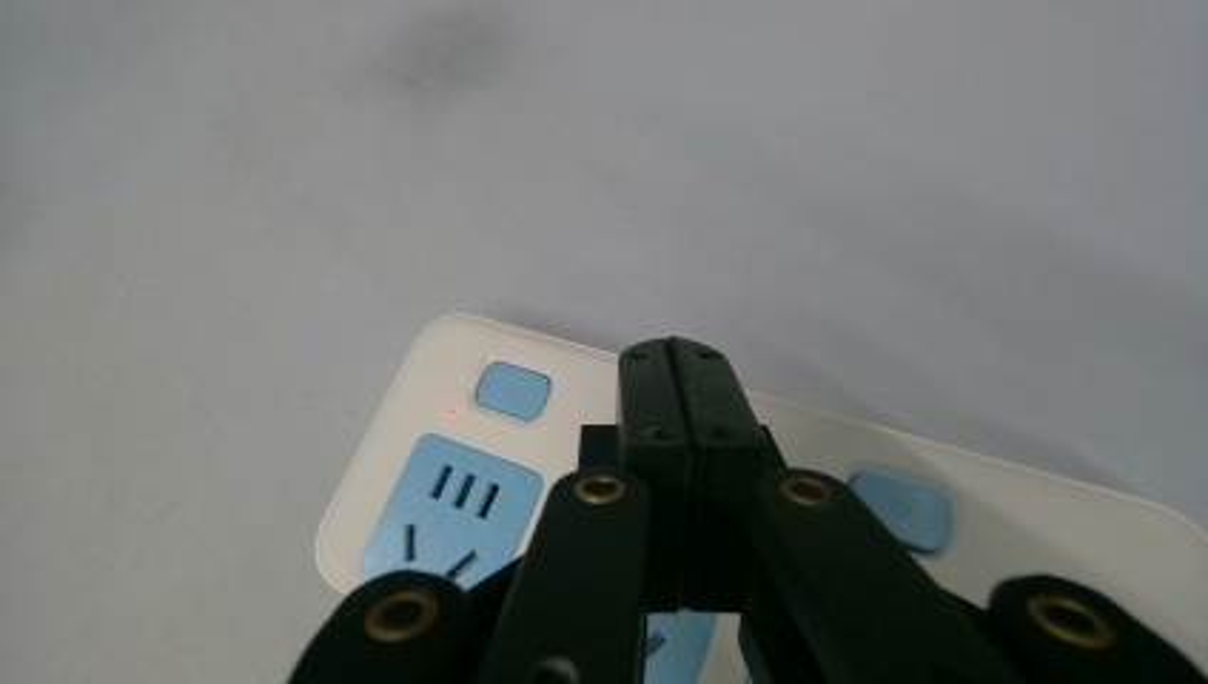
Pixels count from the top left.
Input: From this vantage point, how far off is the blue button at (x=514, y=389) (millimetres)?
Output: about 142 millimetres
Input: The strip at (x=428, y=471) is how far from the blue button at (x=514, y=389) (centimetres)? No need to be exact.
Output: about 3 centimetres
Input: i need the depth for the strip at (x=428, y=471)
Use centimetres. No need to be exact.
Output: about 14 centimetres
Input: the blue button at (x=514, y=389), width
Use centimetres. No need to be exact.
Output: about 1 centimetre
